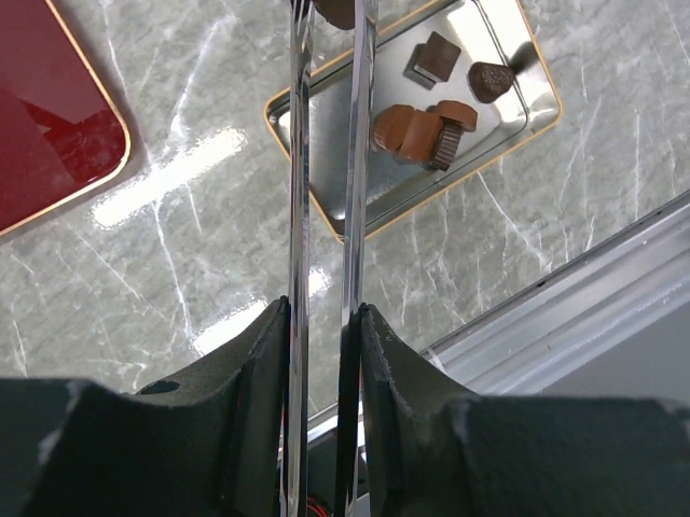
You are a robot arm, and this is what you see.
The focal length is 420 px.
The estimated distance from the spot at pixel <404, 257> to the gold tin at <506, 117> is 142 mm.
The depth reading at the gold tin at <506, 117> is 346 mm.
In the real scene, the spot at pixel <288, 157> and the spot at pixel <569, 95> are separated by 241 mm, point to point.
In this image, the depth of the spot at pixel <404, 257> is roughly 360 mm.
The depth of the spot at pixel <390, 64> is 326 mm.
